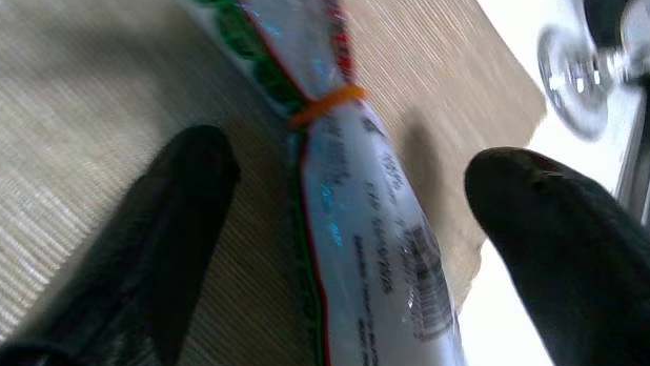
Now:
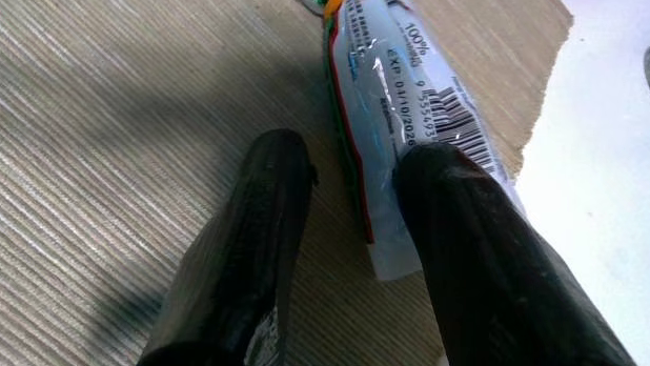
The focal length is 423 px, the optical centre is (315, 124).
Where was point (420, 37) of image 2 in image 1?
moved
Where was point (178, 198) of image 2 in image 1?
out of view
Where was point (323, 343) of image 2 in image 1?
out of view
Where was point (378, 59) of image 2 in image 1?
moved
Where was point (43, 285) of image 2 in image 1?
out of view
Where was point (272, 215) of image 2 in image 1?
on the gripper
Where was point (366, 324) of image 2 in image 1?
out of view
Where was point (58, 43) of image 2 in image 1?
out of view
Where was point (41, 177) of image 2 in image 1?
out of view
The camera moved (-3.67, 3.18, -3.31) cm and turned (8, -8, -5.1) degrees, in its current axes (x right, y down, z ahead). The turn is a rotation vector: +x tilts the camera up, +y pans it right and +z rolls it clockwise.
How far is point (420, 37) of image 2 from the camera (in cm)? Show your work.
Same point in image 1: it moved, so can't triangulate
Depth by eye ≈ 10.9 cm
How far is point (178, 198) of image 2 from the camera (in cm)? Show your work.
Same point in image 1: out of view, so can't triangulate
Depth by eye ≈ 9.3 cm
